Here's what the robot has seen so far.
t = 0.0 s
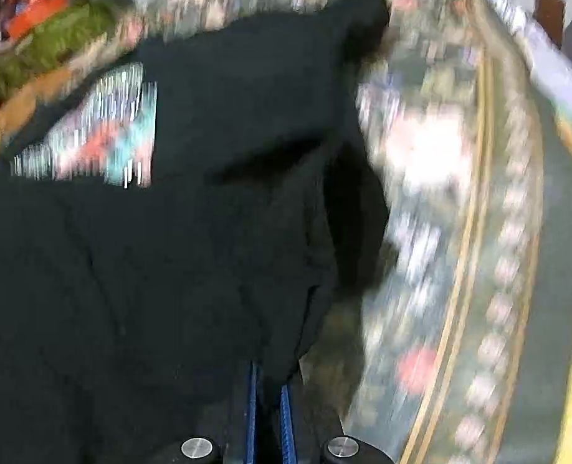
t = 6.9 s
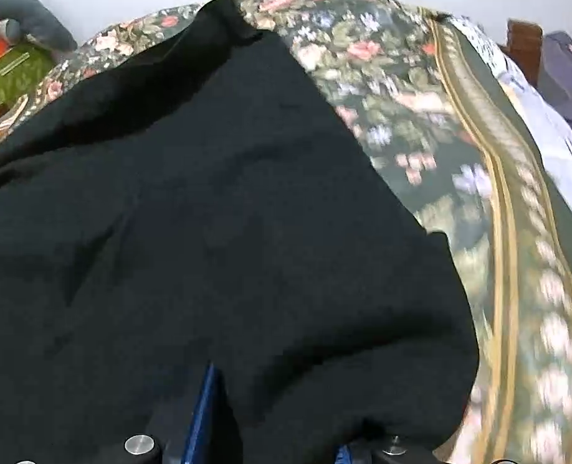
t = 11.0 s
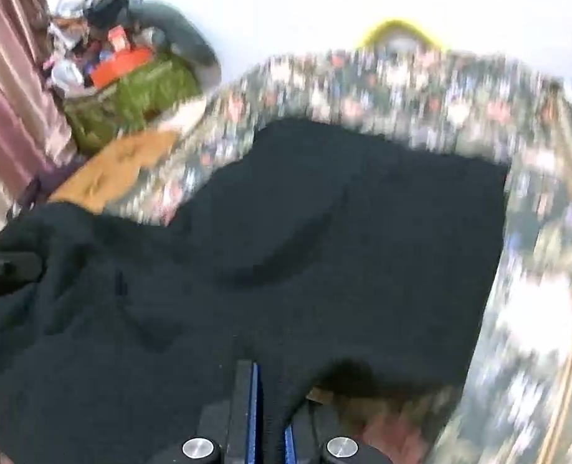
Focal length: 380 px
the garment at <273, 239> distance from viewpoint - 30.2cm
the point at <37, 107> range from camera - 160.8cm
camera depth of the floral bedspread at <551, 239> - 24.7cm
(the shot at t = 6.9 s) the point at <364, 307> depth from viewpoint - 11.9cm
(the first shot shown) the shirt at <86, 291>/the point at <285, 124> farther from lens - The point at <285, 124>
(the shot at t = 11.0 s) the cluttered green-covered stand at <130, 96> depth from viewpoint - 147.8cm
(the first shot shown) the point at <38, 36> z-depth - 117.7cm
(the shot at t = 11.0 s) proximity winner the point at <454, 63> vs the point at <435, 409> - The point at <435, 409>
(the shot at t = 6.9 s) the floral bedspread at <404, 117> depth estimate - 21.9cm
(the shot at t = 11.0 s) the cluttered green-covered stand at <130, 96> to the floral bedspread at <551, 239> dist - 161.2cm
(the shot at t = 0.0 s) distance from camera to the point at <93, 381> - 13.1cm
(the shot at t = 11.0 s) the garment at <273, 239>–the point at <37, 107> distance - 192.4cm
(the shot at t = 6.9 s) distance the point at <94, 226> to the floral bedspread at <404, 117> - 18.5cm
